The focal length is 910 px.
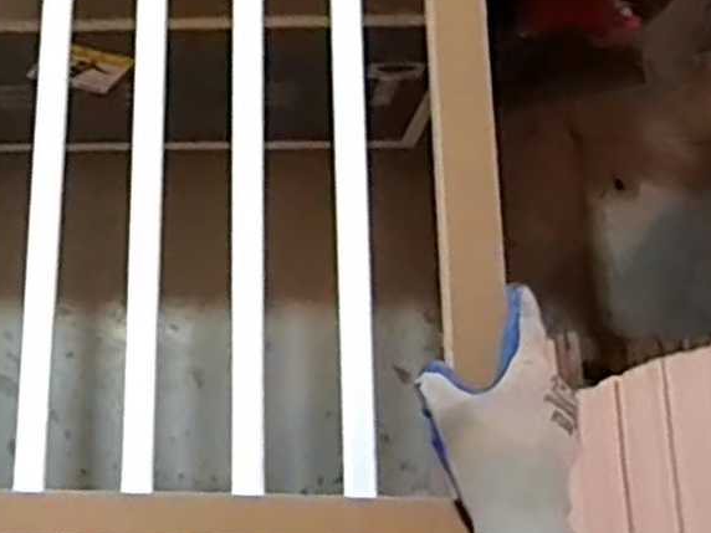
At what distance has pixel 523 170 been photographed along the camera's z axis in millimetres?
1680

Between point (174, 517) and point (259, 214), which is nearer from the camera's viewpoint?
point (174, 517)

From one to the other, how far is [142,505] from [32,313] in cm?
14.6

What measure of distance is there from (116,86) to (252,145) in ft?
0.358

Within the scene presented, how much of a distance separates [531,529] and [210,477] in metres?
0.189

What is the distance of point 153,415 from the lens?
1.863 ft

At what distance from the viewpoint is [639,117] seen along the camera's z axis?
5.658 ft

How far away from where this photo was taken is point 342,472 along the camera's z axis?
0.577m

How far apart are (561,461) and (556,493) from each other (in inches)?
0.80

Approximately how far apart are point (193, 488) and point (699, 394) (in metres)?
0.699

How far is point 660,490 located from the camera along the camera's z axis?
115.7cm

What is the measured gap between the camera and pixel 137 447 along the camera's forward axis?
559mm

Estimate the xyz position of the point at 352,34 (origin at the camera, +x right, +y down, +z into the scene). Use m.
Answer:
(-0.007, -0.165, 0.675)

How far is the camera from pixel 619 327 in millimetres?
1630

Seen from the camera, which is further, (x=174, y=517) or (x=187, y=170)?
(x=187, y=170)

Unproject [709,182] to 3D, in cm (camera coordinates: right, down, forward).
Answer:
(60.4, -14.3, 178.2)

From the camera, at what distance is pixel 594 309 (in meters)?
1.657

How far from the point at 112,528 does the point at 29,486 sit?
2.35 inches

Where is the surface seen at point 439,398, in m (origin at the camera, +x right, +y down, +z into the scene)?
(0.047, 0.080, 0.563)

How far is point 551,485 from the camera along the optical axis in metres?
0.531
